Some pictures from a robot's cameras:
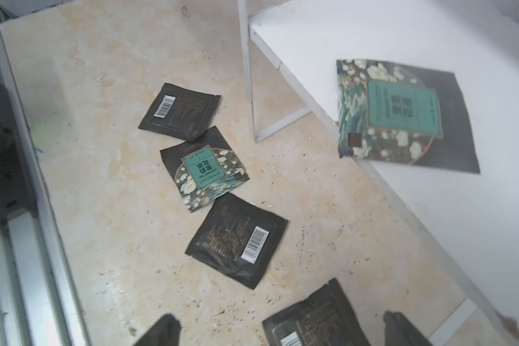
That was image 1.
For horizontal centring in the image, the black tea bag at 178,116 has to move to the right.
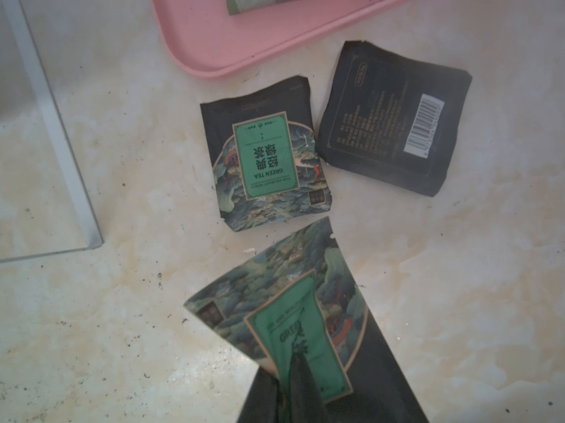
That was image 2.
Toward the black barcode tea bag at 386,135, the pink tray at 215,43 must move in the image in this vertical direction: down.
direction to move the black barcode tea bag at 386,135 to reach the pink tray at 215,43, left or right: left
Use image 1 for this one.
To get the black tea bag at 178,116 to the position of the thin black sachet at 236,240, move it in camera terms 8.9 cm right, 13.5 cm down and 7.1 cm back.
